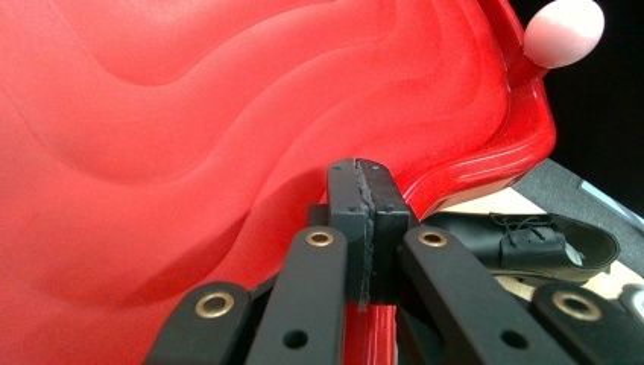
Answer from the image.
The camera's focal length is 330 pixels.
(1) Determine whether the spot at pixel x=587, y=228 is positioned at a distance of less than 0.8 m from the camera. Yes or no?
Solution: Yes.
(2) What's the distance from my viewpoint to the red lid near x=189, y=152 in m? Number only.
Solution: 0.099
(3) Could you estimate how far the spot at pixel x=284, y=349 is from the camera in m? Number only.
Solution: 0.046
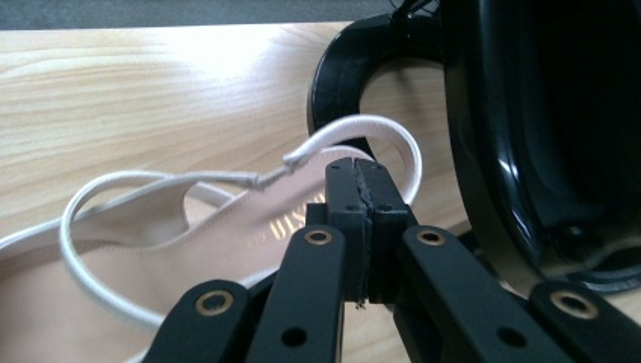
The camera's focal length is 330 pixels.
(4) Determine whether the spot at pixel x=324, y=279 is positioned at a distance of less than 0.02 m from the camera. Yes or no?
Solution: No.
(5) What's the distance from my viewpoint to the spot at pixel x=47, y=315 in m? Number only.
Solution: 0.151
(6) Could you estimate how far the white sandal near x=151, y=248 is from the camera in m? Number only.
Solution: 0.177
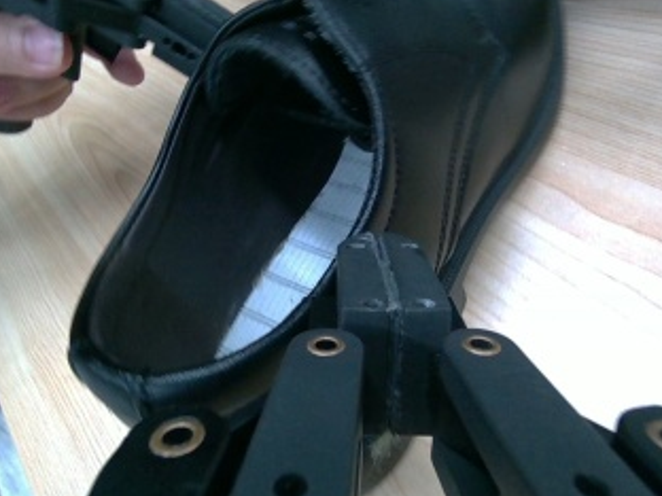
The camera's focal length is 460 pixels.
(7) Determine whether the spot at pixel x=450, y=380 is positioned at a distance of less than 0.094 m from the camera. Yes or no?
Solution: Yes.
(8) What's the distance from my viewpoint to the spot at pixel x=9, y=361 in m? Number only.
Solution: 0.252
(9) Could you estimate how far the spot at pixel x=353, y=418 is from the camera in m? Number only.
Solution: 0.057
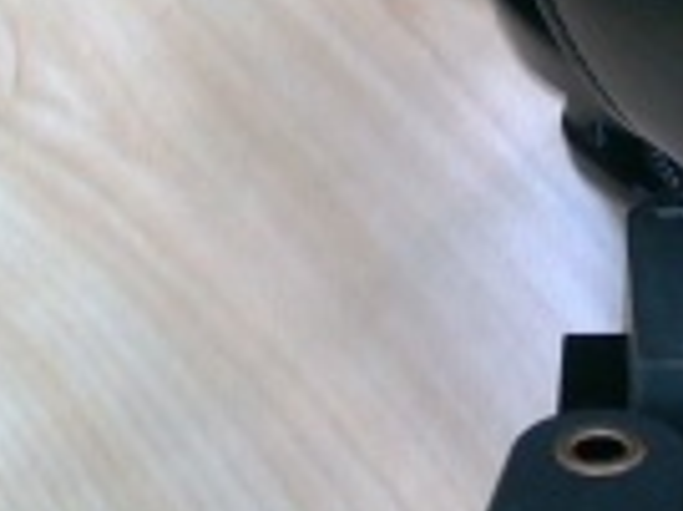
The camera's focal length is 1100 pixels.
(10) Determine whether the spot at pixel x=27, y=326 is positioned at a distance of less than 0.74 m from the camera. Yes or no?
Solution: Yes.
(11) What's the distance from my viewpoint to the spot at pixel x=437, y=240 in m? Number only.
Solution: 0.304
(12) Could you estimate how far the spot at pixel x=134, y=103 is from the camera in m? Number only.
Solution: 0.373
